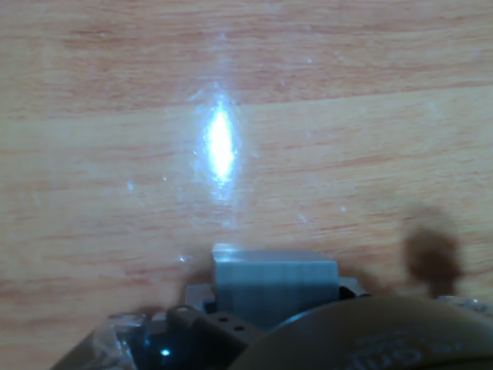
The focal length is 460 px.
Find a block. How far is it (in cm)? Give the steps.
Position in the image: (273, 282)
Endpoints: (215, 283), (336, 295)
Apparent span = √((336 − 215)² + (295 − 283)²) = 122 px
True span ≈ 4.7 cm
Distance from the camera = focal length × true span ÷ apparent span = 460 × 4.7 ÷ 122 = 17.7 cm
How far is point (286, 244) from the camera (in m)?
0.234
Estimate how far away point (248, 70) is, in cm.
23.9
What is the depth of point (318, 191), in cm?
23.4
